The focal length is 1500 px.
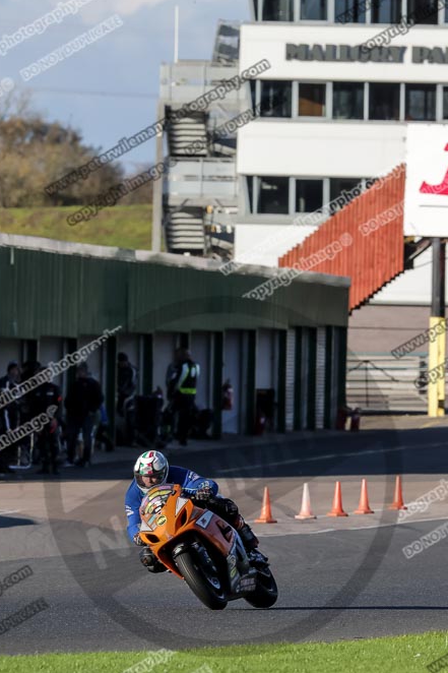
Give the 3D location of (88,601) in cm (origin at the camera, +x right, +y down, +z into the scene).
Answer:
(-120, 235, 1338)

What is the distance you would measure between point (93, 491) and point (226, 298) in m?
14.9

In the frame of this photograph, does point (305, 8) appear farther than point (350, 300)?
Yes

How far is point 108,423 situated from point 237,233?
3451 cm

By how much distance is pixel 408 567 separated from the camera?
1605cm

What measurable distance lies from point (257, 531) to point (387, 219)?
2849 cm

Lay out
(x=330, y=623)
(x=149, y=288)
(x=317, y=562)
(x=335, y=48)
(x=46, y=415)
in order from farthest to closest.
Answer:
(x=335, y=48), (x=149, y=288), (x=46, y=415), (x=317, y=562), (x=330, y=623)

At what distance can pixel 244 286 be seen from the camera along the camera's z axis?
38281 millimetres

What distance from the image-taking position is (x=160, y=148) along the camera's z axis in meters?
68.7

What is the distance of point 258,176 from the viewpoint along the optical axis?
64.3 metres

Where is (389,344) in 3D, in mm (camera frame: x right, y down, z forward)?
(6965, 320, 63286)

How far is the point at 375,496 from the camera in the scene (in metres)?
24.1

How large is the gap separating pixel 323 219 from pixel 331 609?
52.0 m

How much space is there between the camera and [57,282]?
29.0 metres

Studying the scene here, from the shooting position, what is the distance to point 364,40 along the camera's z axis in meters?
64.2

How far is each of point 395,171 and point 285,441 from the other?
41.2 ft

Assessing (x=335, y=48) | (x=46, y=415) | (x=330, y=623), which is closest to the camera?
(x=330, y=623)

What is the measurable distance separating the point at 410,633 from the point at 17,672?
3489 millimetres

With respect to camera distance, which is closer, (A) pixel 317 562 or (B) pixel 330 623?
(B) pixel 330 623

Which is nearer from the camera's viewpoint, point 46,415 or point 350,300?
point 46,415

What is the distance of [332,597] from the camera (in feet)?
45.3

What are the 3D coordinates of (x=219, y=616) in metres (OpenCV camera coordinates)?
(-0.03, 2.33, 12.50)

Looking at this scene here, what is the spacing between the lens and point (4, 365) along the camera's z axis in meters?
28.1
